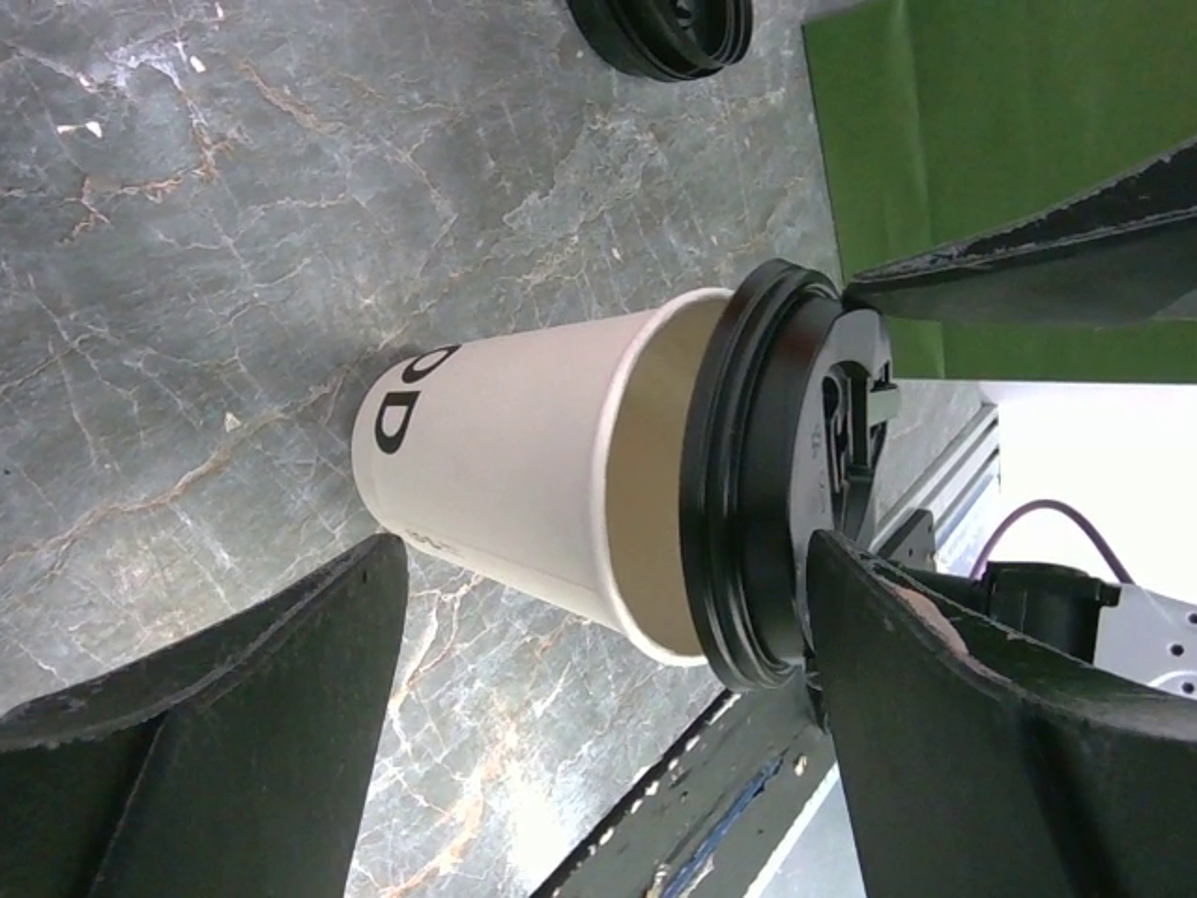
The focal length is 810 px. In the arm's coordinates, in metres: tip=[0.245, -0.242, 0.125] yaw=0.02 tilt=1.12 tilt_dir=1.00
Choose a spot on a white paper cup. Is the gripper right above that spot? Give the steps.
White paper cup: at (520, 429)
Spot straight below the gripper: (585, 549)
Gap right in the image ≈ 0.008 m (as if seen from straight overhead; perspective puts the point's pixel left of the landing spot)
Gap up in the image ≈ 0.022 m
Image right, in the arm's axes = (cos(yaw), sin(yaw)) = (cos(0.02), sin(0.02)) = (1.000, 0.020)
Image up, in the arm's axes = (-sin(yaw), cos(yaw)) = (-0.020, 1.000)
Move = gap right × image right + gap up × image up = 0.008 × (1.000, 0.020) + 0.022 × (-0.020, 1.000) = (0.008, 0.022) m
Target = tip + move = (0.245, -0.242) + (0.008, 0.022) = (0.253, -0.220) m
Distance to move = √(0.008² + 0.022²) = 0.023 m
Lined up (within 0.02 m)? 0.023 ≥ 0.02, so no
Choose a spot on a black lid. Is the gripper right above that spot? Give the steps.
Black lid: at (685, 45)
Spot straight below the gripper: (585, 549)
Gap right in the image ≈ 0.139 m
Gap up in the image ≈ 0.164 m
Image right, in the arm's axes = (cos(yaw), sin(yaw)) = (cos(0.02), sin(0.02)) = (1.000, 0.020)
Image up, in the arm's axes = (-sin(yaw), cos(yaw)) = (-0.020, 1.000)
Move = gap right × image right + gap up × image up = 0.139 × (1.000, 0.020) + 0.164 × (-0.020, 1.000) = (0.136, 0.167) m
Target = tip + move = (0.245, -0.242) + (0.136, 0.167) = (0.381, -0.075) m
Distance to move = √(0.136² + 0.167²) = 0.215 m
Lined up (within 0.02 m)? 0.215 ≥ 0.02, so no
